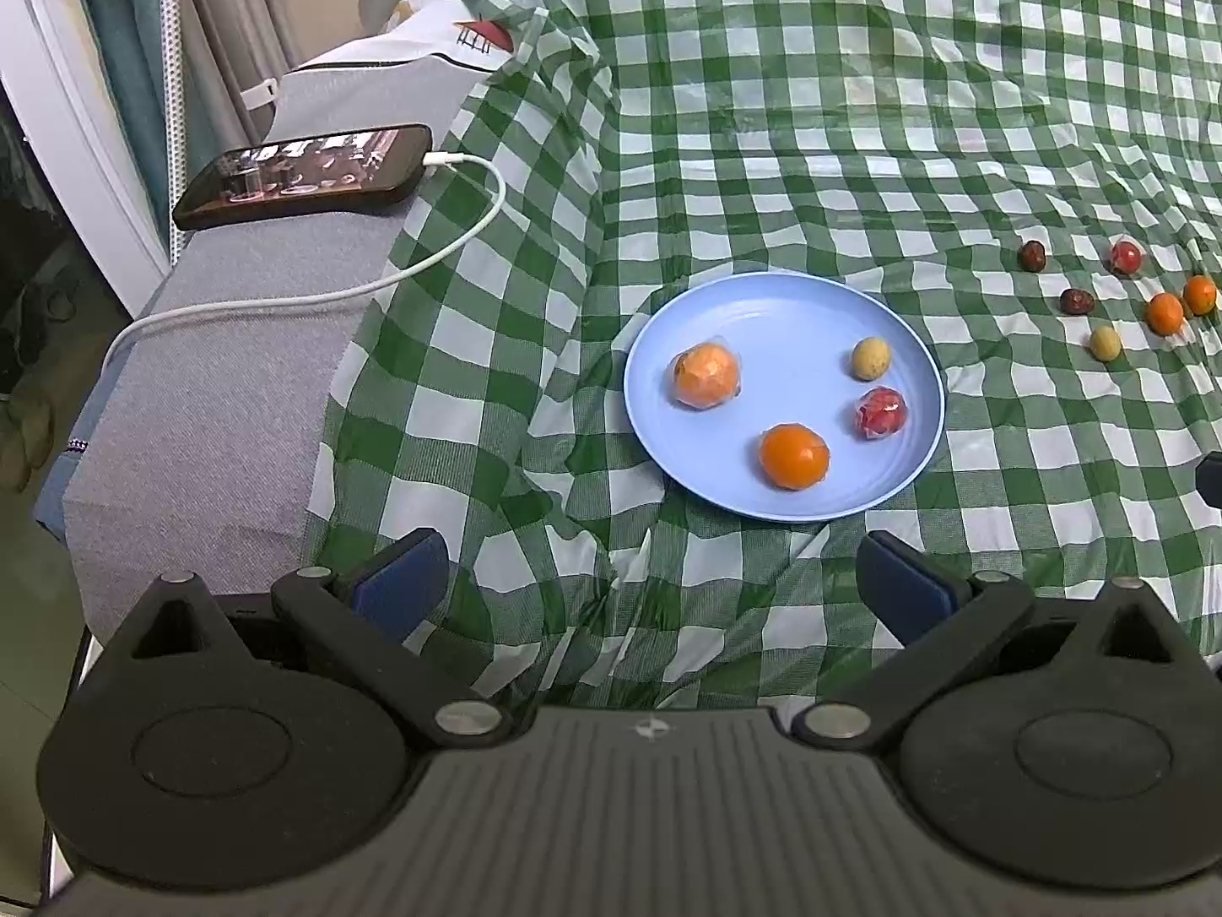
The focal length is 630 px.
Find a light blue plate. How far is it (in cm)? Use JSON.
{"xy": [760, 318], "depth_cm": 43.7}
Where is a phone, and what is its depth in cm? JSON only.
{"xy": [309, 175], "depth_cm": 30.8}
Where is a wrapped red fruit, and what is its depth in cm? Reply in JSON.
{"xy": [880, 413], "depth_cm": 35.7}
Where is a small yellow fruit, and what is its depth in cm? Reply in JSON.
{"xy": [870, 358], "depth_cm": 39.4}
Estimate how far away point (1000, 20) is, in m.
0.561
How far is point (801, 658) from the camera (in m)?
0.283
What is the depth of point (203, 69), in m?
0.598
